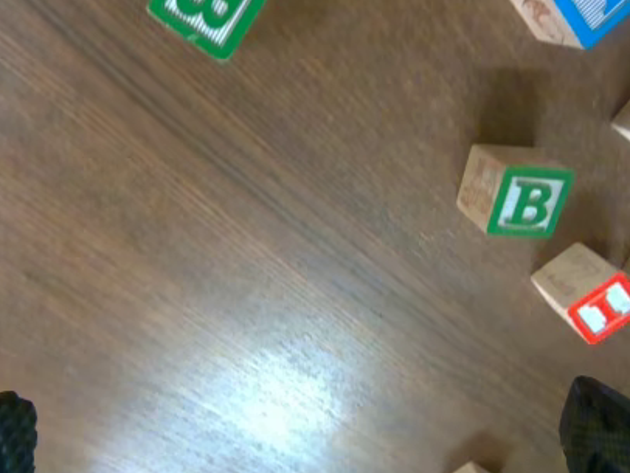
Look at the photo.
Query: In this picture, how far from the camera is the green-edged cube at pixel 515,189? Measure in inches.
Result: 7.8 inches
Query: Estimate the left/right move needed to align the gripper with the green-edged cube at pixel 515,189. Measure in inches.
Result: Right: 3.6 inches
